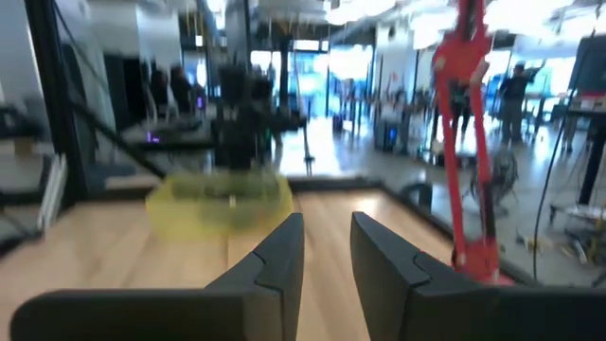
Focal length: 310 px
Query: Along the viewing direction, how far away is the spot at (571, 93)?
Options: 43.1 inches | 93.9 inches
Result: 93.9 inches
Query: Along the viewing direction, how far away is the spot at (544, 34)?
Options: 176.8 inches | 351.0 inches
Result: 176.8 inches
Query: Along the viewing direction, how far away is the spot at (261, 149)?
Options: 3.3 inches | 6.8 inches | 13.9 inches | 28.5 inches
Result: 28.5 inches
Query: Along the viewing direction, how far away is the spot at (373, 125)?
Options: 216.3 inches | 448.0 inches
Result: 216.3 inches
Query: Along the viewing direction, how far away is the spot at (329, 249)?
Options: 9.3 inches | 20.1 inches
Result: 20.1 inches
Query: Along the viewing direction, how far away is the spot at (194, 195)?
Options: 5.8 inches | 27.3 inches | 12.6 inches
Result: 27.3 inches
